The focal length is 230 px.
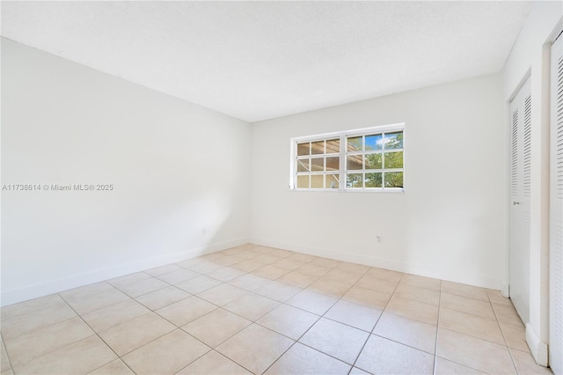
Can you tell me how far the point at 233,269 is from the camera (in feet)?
11.3

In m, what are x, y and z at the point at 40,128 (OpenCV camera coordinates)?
(-2.61, -0.64, 2.54)

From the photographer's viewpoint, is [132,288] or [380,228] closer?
[132,288]

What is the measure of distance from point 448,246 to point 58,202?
4.79 m

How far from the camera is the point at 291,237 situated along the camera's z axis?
4.55 m

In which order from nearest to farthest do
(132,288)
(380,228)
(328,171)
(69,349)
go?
(69,349), (132,288), (380,228), (328,171)

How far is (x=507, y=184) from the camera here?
2.67 m

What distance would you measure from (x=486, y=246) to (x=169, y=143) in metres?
4.59

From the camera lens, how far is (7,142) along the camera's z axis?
7.68ft

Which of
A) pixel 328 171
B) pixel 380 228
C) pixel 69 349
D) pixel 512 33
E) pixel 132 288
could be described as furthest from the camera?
pixel 328 171

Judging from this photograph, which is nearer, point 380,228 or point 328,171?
point 380,228

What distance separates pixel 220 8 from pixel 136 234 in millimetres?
2997

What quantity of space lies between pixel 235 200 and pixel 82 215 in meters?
2.50

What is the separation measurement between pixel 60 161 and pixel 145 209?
1.11m

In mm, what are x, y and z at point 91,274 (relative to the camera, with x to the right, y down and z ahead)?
(-2351, 1074, 2896)

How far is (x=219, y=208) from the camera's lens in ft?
14.9

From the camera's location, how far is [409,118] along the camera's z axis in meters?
3.37

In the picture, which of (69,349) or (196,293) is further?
(196,293)

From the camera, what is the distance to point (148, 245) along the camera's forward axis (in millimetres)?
3453

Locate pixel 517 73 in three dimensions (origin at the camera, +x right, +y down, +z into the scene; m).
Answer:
(2.20, -1.06, 2.18)

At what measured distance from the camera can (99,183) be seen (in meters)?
2.98

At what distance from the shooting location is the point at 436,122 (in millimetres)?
3174

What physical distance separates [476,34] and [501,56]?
2.14 feet
